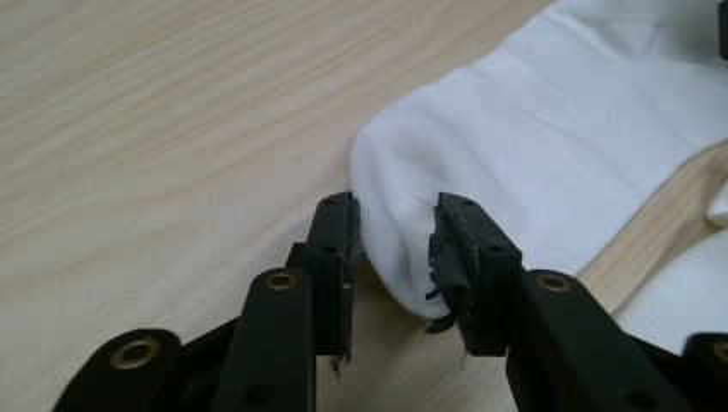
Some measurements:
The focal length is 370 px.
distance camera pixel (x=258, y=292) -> 2.6 inches.
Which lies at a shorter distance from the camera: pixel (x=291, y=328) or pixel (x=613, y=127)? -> Pixel (x=291, y=328).
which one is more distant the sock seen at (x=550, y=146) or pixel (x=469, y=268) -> The sock seen at (x=550, y=146).
